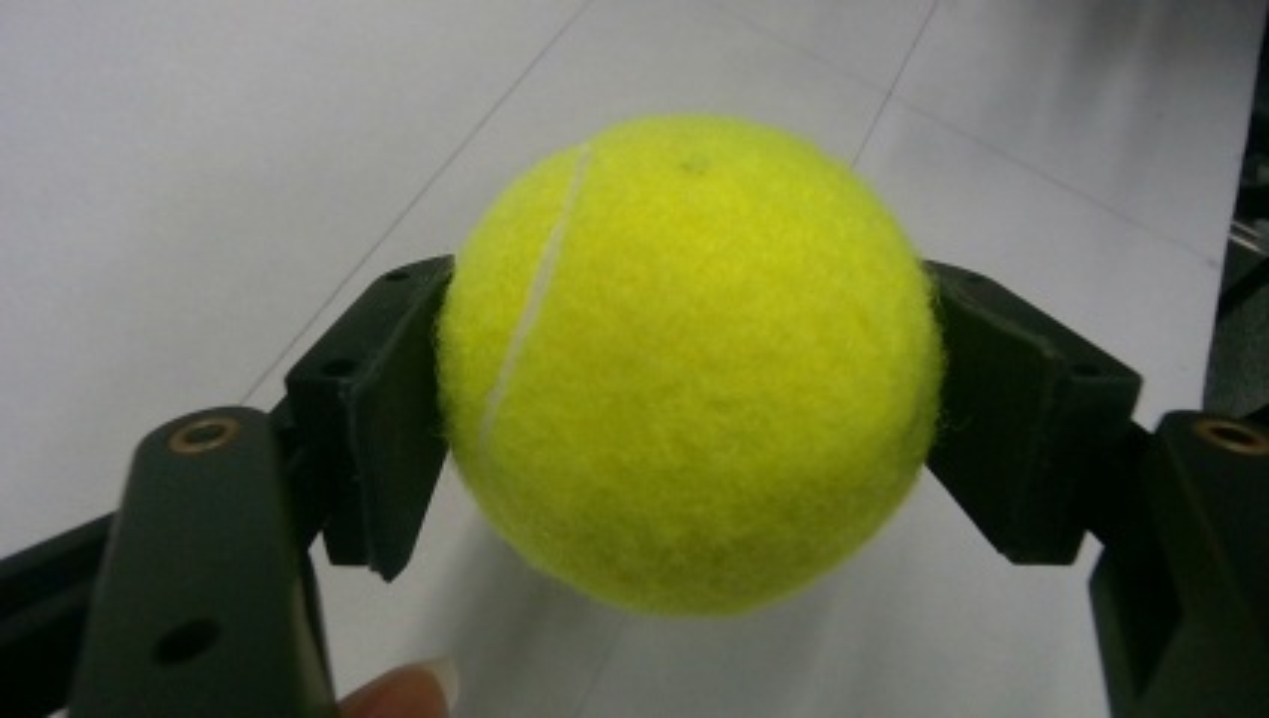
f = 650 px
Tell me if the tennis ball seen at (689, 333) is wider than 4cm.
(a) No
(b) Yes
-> b
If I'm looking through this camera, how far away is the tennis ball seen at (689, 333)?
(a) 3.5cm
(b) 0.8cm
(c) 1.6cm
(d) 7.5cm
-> d
